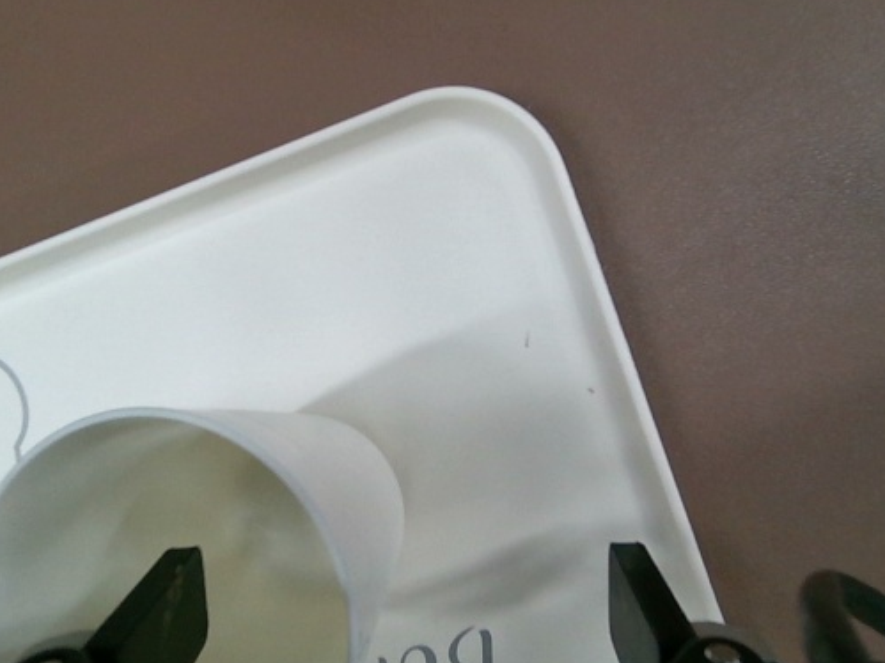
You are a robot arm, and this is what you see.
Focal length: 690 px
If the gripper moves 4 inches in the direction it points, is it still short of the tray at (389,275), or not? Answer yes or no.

no

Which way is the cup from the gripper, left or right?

left

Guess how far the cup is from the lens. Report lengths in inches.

8 inches

